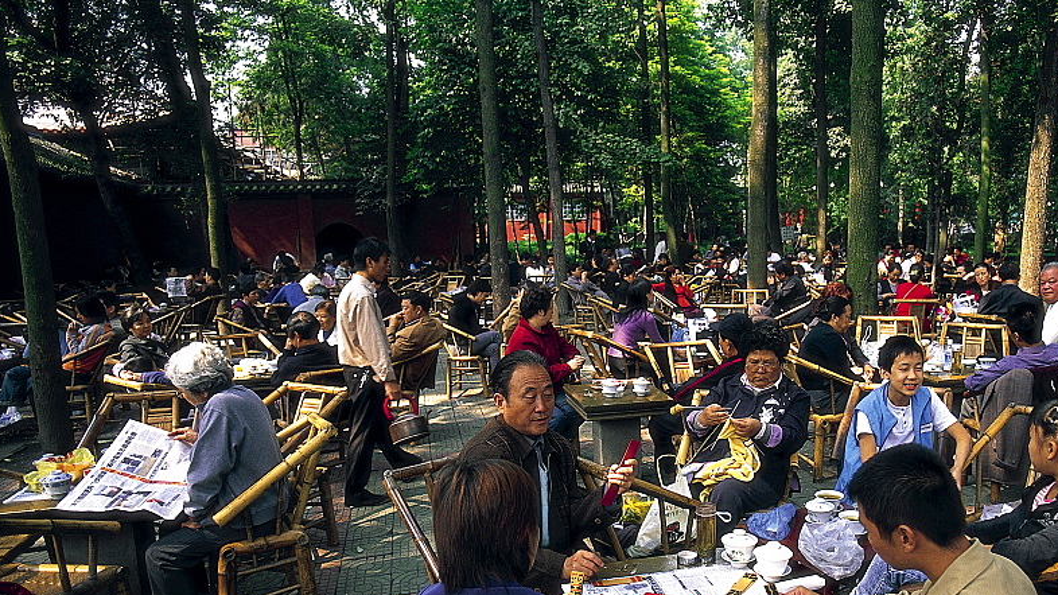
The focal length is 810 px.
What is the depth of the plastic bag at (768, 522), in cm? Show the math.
Endpoints: (745, 525), (797, 510)
Real size: about 24.8 cm
Size in the image = sqrt((797 - 745)^2 + (525 - 510)^2) = 54 px
Distance from the camera = focal length * real size / size in the image = 810 * 24.8 / 54 = 372.0 cm
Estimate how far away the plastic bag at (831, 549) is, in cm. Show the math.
Endpoints: (798, 549), (864, 549)
Real size: about 26.5 cm
Size in the image = 864 - 798 = 66 px
Distance from the camera = focal length * real size / size in the image = 810 * 26.5 / 66 = 325.2 cm
